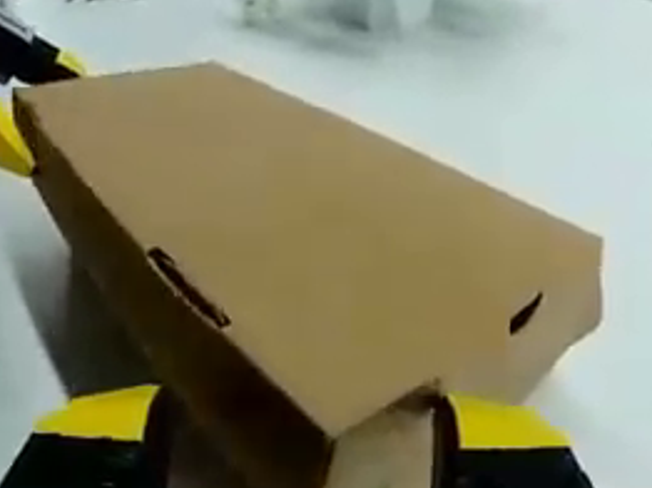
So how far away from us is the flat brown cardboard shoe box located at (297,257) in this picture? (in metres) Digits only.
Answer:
0.147
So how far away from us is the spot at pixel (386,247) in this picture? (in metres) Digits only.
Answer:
0.151
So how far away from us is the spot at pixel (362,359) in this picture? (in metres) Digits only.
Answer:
0.118
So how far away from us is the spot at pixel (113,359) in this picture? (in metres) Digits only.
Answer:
0.278
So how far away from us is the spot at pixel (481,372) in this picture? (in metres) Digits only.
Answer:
0.129
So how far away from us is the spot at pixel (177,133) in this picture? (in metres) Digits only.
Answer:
0.212
